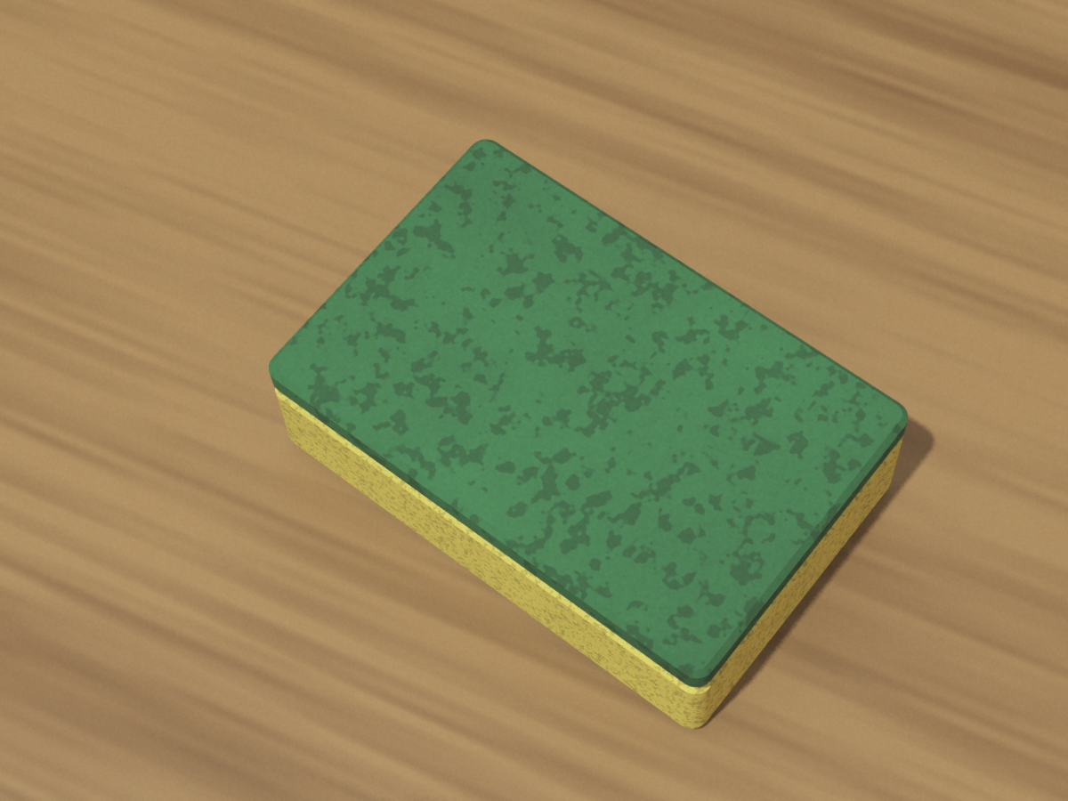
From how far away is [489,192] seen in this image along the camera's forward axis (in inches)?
13.71

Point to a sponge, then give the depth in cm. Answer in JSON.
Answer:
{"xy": [589, 427], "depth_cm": 32.8}

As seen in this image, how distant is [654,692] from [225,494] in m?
0.08

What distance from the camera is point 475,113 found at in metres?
0.39

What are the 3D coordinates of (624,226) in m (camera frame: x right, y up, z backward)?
(0.015, 0.028, -0.345)

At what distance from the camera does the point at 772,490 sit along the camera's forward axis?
0.32m

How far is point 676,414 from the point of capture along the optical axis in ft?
1.08

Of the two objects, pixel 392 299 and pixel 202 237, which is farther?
pixel 202 237

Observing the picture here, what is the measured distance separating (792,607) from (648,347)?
0.05 m

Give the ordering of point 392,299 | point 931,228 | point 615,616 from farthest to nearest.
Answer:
point 931,228
point 392,299
point 615,616

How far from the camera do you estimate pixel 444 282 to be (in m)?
0.34

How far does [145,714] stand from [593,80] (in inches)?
5.51

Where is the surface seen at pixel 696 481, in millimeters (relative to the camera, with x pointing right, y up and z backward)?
(25, -12, -324)

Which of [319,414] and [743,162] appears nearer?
[319,414]

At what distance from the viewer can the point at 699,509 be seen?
0.32 metres

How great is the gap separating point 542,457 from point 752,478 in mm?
32

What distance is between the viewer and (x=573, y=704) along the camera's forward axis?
0.34m

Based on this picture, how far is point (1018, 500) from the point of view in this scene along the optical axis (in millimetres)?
349
